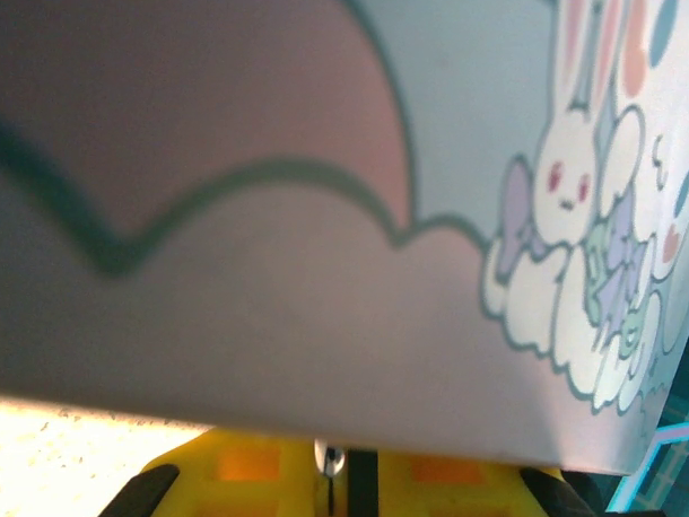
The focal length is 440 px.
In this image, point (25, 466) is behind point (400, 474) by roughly 5.0 centimeters.
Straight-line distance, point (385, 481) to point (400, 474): 0.3 centimeters.
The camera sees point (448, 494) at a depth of 5.8 centimeters.
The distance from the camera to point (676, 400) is 51.7 centimeters.
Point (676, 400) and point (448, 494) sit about 61.0 centimeters from each other.
